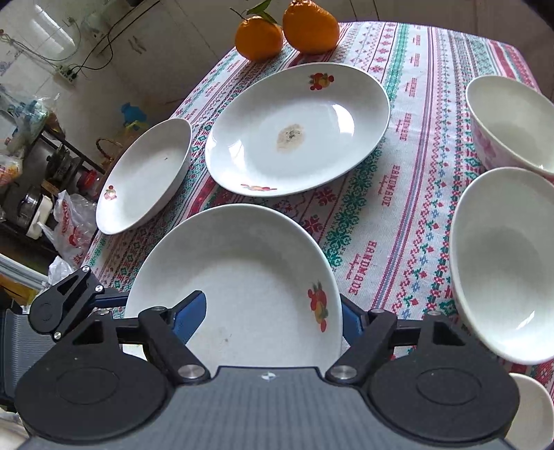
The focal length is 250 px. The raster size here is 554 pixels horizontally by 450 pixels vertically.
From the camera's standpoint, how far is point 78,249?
3.392ft

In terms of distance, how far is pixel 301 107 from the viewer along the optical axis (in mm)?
260

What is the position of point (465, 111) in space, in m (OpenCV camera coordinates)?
(0.194, -0.124, 0.175)

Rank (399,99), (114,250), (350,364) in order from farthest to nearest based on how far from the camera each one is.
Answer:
1. (114,250)
2. (399,99)
3. (350,364)

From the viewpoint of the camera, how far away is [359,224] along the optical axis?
182 mm

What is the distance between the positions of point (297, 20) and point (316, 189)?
0.26 m

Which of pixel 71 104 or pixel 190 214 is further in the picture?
pixel 71 104

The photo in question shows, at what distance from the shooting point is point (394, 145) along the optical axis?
19.6cm

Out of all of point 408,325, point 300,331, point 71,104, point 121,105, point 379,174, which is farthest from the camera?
point 121,105

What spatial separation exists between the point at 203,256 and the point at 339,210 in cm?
11.0

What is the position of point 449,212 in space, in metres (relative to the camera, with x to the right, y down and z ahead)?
(0.133, -0.019, 0.154)

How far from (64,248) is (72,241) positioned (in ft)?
0.22

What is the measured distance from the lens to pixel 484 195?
108 millimetres

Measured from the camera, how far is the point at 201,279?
0.19 metres

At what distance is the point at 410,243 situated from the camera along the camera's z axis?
16.0 centimetres

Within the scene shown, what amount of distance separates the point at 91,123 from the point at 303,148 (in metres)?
1.74

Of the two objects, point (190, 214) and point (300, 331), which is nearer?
point (300, 331)

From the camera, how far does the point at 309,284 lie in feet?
0.47

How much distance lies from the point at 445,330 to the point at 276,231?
114mm

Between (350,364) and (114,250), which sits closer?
(350,364)

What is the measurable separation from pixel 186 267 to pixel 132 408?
159 millimetres

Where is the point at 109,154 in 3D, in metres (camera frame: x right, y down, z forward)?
(-1.034, -0.539, 1.387)

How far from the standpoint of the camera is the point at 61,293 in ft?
0.60
